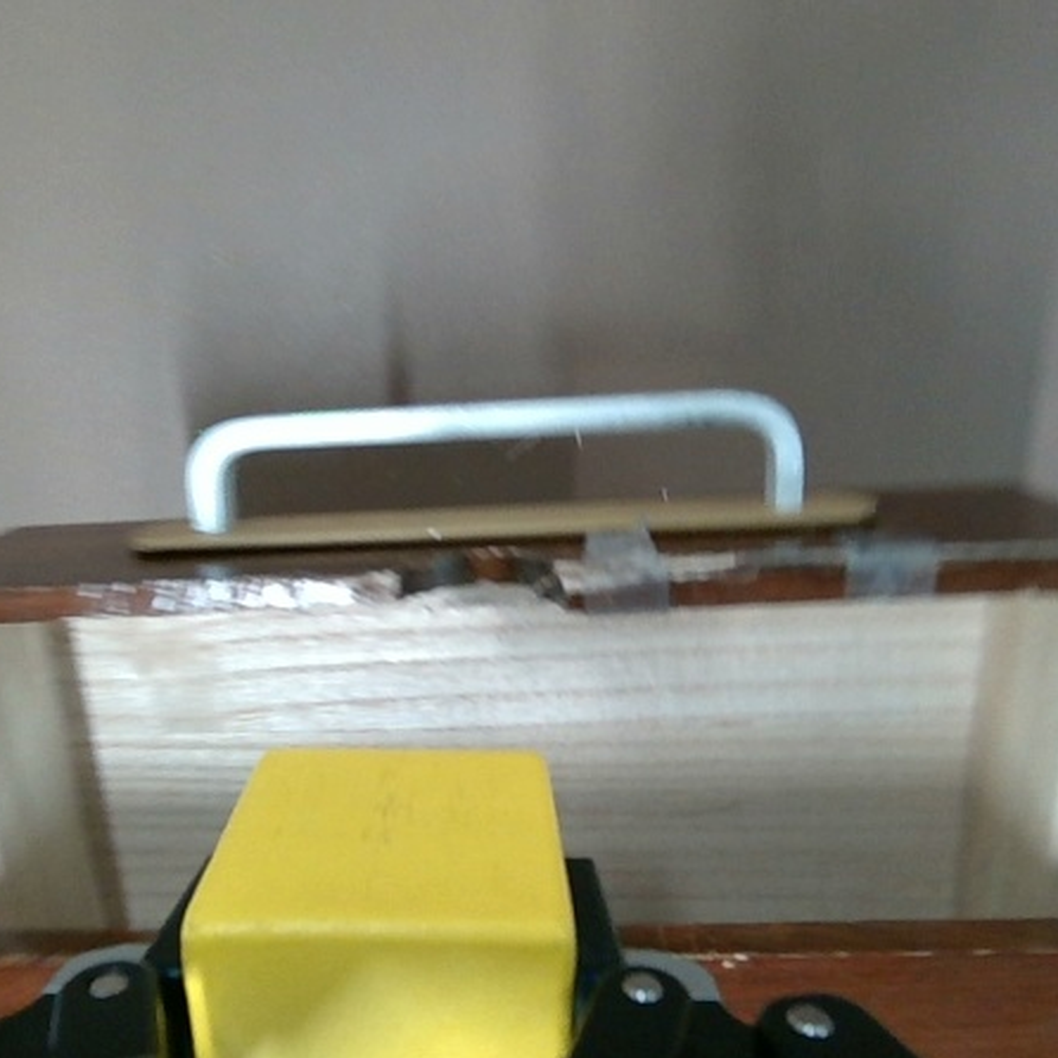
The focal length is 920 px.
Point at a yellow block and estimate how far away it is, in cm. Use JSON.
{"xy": [380, 952], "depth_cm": 11.3}
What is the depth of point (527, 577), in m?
0.235
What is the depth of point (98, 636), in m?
0.308
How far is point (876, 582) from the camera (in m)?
0.212
